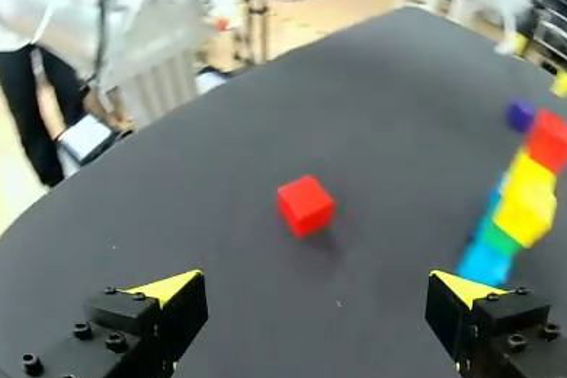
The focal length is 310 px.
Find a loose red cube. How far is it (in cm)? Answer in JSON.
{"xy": [307, 204], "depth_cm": 22.2}
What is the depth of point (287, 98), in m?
0.352
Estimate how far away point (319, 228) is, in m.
0.242
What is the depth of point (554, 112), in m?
0.424
